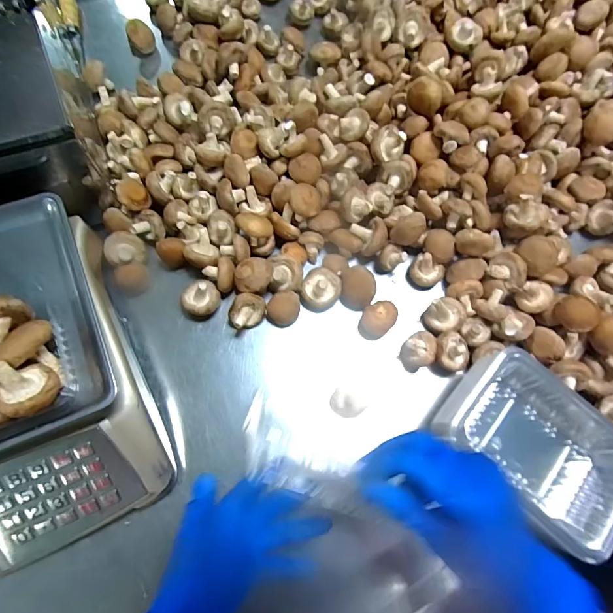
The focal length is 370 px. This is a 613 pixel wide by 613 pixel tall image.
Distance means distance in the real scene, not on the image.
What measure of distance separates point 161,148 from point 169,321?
262 millimetres

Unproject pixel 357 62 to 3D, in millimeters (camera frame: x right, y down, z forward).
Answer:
(84, -406, 633)

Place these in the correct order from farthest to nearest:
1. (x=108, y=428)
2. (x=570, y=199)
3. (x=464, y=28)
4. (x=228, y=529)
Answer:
(x=464, y=28), (x=570, y=199), (x=108, y=428), (x=228, y=529)

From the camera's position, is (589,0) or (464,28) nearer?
(464,28)

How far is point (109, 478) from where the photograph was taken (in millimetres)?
375

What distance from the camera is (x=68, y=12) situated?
0.680 meters

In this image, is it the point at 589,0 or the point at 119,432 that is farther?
the point at 589,0

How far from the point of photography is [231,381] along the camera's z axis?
46.6cm

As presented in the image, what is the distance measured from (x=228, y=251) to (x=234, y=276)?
0.044 m

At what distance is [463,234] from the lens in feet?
1.638

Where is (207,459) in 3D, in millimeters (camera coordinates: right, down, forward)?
(-117, 181, 433)

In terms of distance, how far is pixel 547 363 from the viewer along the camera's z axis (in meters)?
0.473

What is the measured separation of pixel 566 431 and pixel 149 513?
1.569ft

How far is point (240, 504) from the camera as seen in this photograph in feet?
1.099

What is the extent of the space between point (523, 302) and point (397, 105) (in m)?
0.371

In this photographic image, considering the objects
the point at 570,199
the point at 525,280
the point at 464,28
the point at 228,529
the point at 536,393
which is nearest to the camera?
the point at 228,529

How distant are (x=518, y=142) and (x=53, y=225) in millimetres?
591

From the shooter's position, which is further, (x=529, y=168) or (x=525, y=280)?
(x=529, y=168)

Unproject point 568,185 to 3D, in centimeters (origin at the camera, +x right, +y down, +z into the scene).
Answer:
(39.8, -18.3, 57.0)

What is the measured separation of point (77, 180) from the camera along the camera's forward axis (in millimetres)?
498

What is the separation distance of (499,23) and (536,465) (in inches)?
27.13

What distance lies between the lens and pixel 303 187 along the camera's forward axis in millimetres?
490

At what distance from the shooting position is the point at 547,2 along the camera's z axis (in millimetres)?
666
